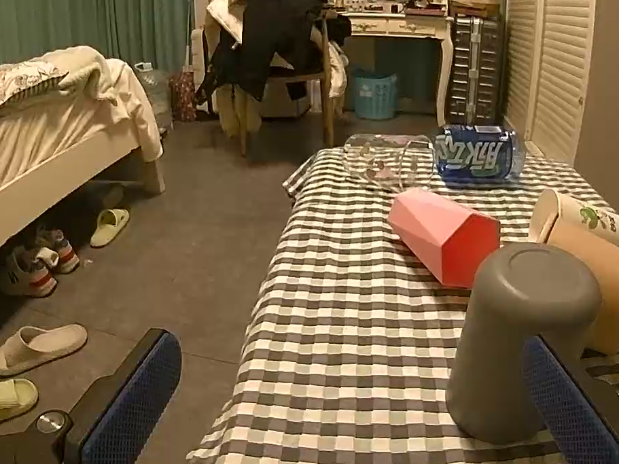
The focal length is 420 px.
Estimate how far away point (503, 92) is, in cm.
251.2
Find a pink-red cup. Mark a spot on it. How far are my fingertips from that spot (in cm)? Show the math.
Where the fingertips would meet: pixel (349, 324), depth ≈ 13.1 cm
Pink-red cup: pixel (444, 236), depth ≈ 31.0 cm
Forward = object depth − fingertip depth = 31.0 − 13.1 = 17.9 cm
Right of the fingertips ≈ 7.1 cm
Down from the fingertips ≈ -1.8 cm
Straight-line distance = √(forward² + right² + down²) = √(17.9² + 7.1² + (-1.8)²) = 19.3 cm
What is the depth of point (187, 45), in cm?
290.1
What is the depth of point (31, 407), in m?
0.670
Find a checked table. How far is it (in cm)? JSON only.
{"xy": [366, 362], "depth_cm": 26.4}
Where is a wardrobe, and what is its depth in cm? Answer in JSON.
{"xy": [563, 22], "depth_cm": 146.5}
